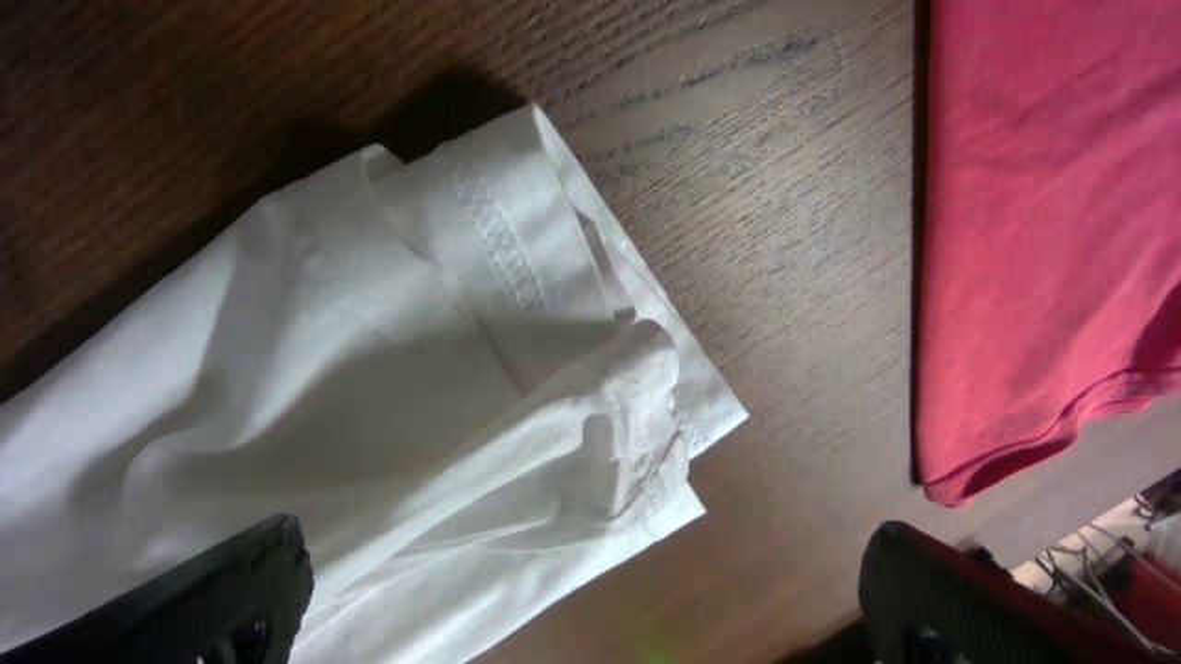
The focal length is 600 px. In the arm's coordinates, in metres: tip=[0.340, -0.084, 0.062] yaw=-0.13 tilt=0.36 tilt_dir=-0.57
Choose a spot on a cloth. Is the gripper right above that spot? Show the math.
Cloth: at (412, 371)
Where the gripper would land: (511, 360)
Error right in the picture ≈ -0.022 m
Error up in the picture ≈ -0.002 m
Picture right, in the arm's axes = (cos(yaw), sin(yaw)) = (cos(-0.13), sin(-0.13)) = (0.992, -0.130)
Picture up, in the arm's axes = (-sin(yaw), cos(yaw)) = (0.130, 0.992)
Move = error right × picture right + error up × picture up = -0.022 × (0.992, -0.130) + (-0.002) × (0.130, 0.992) = (-0.022, 0.001) m
Target = tip + move = (0.340, -0.084) + (-0.022, 0.001) = (0.318, -0.083) m
Length of the move = √((-0.022)² + 0.001²) = 0.022 m
Lined up (within 0.02 m)? 0.022 ≥ 0.02, so no
